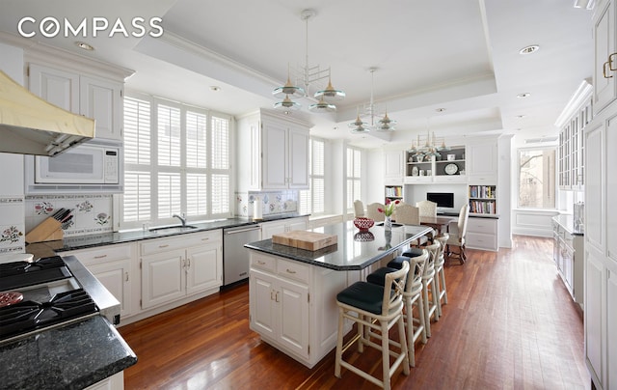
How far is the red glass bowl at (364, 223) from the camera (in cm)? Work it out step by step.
Edge pixels: (353, 222), (374, 222)
Actual size: about 24.2 cm
Apparent size = 374 - 353 = 21 px
Focal length: about 270 px
Depth = focal length * actual size / apparent size = 270 * 24.2 / 21 = 311.1 cm
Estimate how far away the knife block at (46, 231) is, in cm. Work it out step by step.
Edge pixels: (26, 234), (62, 229)
Actual size: about 35.1 cm
Apparent size = sqrt((62 - 26)^2 + (234 - 229)^2) = 36 px
Depth = focal length * actual size / apparent size = 270 * 35.1 / 36 = 263.2 cm
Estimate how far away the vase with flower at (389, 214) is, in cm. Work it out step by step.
Edge pixels: (396, 200), (386, 230)
Actual size: about 39.7 cm
Apparent size = sqrt((396 - 386)^2 + (230 - 200)^2) = 32 px
Depth = focal length * actual size / apparent size = 270 * 39.7 / 32 = 335.0 cm
